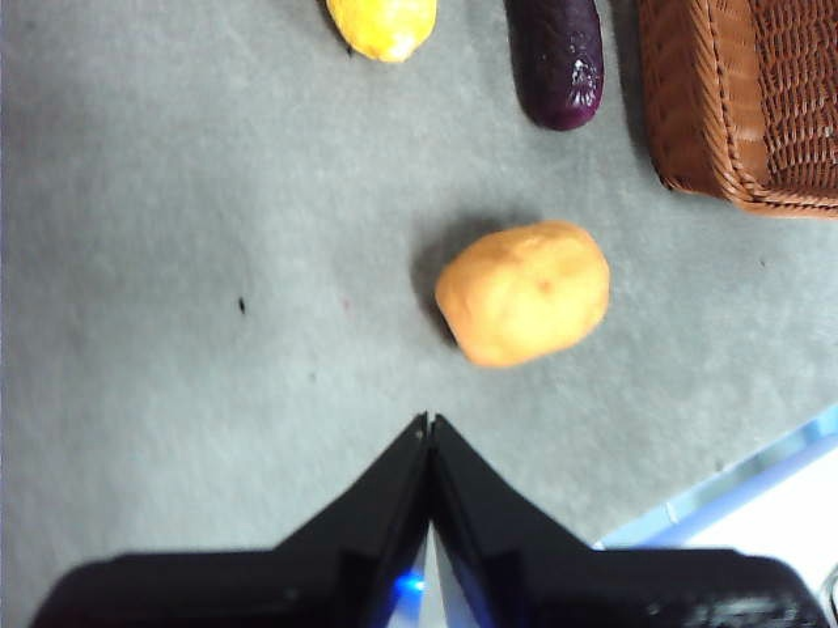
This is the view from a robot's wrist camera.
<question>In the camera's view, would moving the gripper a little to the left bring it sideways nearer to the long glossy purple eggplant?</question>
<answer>no</answer>
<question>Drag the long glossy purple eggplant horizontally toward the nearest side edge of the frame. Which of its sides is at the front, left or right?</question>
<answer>right</answer>
